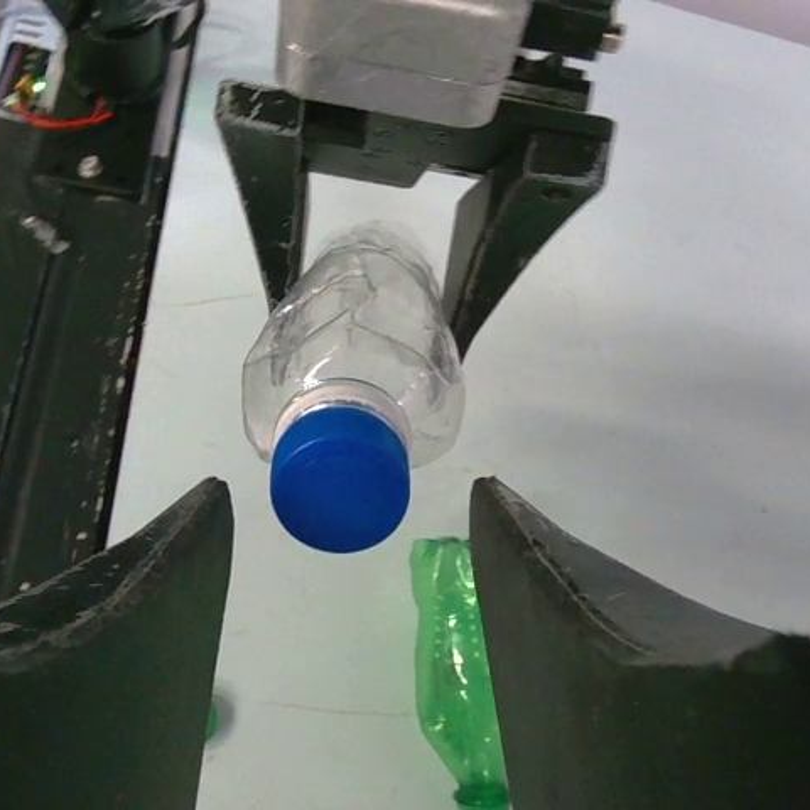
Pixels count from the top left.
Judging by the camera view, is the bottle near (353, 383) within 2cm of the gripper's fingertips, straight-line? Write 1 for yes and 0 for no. 0
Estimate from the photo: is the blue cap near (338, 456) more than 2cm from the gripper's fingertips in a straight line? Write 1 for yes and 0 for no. 0
